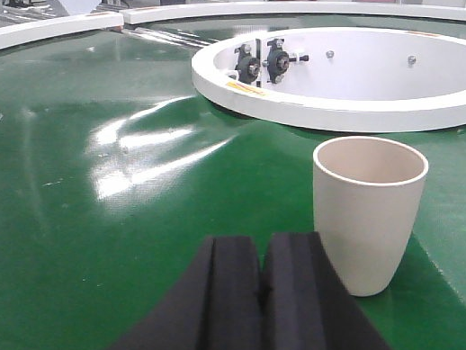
**Question:** If this picture were rotated 180 degrees, would the dark green conveyor end up to the right or left of the cream cup?
**Answer:** right

**Question:** To tow the dark green conveyor toward the nearer side edge of the picture, do you pull it left?
**Answer:** yes

